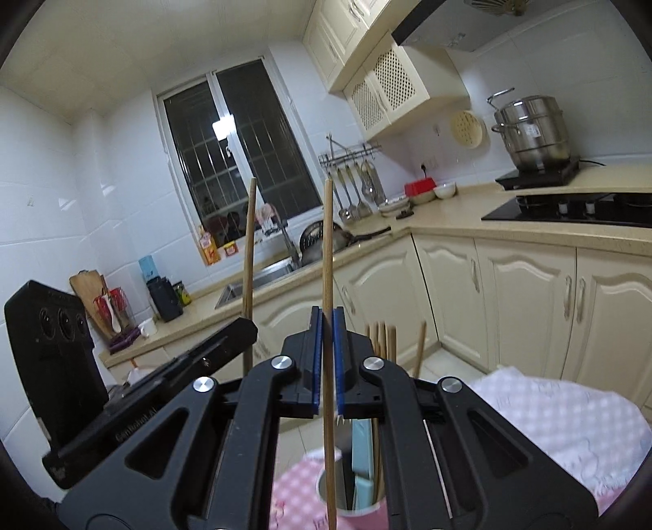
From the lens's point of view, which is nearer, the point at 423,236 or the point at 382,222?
the point at 423,236

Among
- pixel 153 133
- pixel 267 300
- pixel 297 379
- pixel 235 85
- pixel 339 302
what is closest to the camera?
pixel 297 379

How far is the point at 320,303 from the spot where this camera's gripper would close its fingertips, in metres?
0.97

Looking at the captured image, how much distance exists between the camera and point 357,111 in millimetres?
1542

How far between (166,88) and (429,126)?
1.91 metres

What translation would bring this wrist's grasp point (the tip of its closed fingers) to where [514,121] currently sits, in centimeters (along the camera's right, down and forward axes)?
(61.2, -46.3, 44.7)

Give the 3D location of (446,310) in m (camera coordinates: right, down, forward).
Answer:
(0.583, 0.293, 1.122)

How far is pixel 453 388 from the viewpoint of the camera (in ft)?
0.21

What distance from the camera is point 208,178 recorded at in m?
1.50

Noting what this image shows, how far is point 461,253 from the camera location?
0.88 meters

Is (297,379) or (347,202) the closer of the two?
(297,379)

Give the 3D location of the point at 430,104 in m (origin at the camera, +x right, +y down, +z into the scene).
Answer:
(0.519, -0.748, 1.055)

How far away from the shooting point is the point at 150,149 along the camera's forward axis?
1267 mm

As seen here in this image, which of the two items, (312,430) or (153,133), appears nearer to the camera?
(312,430)

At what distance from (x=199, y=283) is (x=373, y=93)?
1.60 metres

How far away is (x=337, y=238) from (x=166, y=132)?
56.39 inches

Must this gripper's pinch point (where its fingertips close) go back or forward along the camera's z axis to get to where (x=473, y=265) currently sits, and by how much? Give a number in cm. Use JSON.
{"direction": "forward", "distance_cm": 70.0}

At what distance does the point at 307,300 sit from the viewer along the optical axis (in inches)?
41.85

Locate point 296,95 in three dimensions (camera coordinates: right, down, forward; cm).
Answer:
(-22.0, -108.5, 150.8)

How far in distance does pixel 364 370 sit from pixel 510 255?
0.79m

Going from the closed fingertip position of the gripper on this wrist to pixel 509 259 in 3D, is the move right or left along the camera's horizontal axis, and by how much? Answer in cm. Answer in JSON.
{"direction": "right", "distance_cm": 57.2}

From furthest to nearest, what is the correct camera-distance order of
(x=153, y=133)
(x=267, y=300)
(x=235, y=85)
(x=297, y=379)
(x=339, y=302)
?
(x=235, y=85), (x=153, y=133), (x=339, y=302), (x=267, y=300), (x=297, y=379)

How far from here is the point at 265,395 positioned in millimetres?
63

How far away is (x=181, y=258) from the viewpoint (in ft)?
4.59

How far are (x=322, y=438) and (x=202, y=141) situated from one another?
1.93 meters

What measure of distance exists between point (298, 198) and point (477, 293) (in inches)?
49.59

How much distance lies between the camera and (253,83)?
1.49 metres
